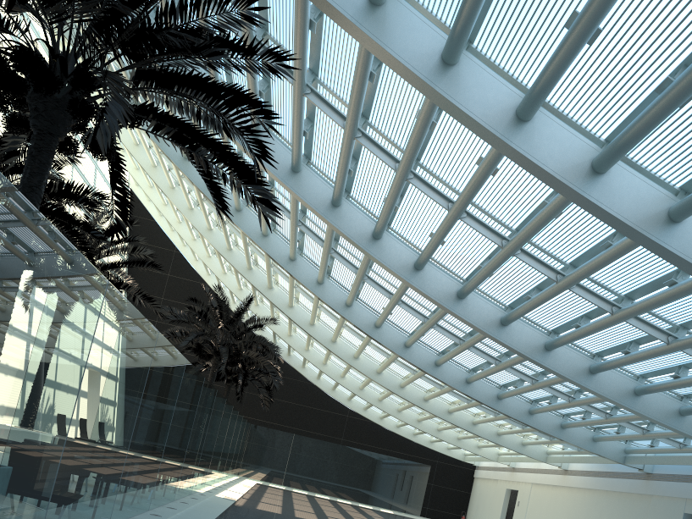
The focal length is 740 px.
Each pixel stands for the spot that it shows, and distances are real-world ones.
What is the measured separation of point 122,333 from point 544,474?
2278 cm

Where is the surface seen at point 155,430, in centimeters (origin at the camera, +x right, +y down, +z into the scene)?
(-292, 259, 1111)

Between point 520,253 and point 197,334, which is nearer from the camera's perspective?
point 520,253

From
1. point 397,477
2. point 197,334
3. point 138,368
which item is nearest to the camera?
point 138,368

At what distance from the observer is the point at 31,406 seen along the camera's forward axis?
18.9 ft

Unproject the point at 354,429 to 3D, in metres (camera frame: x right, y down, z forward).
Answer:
(0.42, 8.69, 37.28)

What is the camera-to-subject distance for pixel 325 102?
1132 centimetres

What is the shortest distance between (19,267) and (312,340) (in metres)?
25.3

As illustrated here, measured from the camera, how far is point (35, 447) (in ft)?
19.8

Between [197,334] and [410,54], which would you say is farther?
[197,334]

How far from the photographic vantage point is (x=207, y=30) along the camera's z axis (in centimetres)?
793

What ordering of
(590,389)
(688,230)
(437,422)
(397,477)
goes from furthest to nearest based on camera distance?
(397,477), (437,422), (590,389), (688,230)

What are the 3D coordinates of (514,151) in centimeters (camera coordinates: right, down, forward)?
(175, -110, 796)

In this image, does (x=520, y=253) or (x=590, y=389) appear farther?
(x=590, y=389)

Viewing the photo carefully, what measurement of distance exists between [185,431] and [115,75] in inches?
336

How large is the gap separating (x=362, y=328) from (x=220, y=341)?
8.43 meters

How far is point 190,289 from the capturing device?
3853 cm

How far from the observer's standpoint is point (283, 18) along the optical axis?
1078 centimetres

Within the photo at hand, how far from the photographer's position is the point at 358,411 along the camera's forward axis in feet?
122

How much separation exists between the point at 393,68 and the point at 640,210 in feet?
9.76

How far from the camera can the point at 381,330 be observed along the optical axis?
19669 millimetres

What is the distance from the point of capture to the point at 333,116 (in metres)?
11.3

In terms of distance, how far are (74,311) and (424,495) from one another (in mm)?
33039
